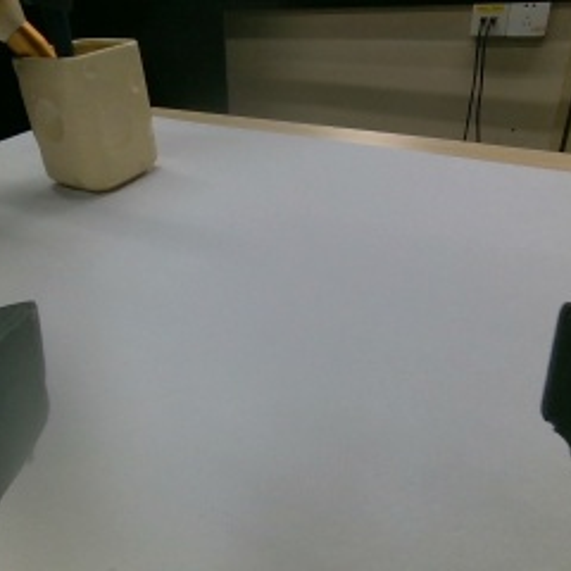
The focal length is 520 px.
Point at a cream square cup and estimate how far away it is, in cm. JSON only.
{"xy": [84, 89], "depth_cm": 38.8}
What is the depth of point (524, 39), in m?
1.249
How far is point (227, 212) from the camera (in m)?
0.381
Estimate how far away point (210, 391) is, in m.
0.229
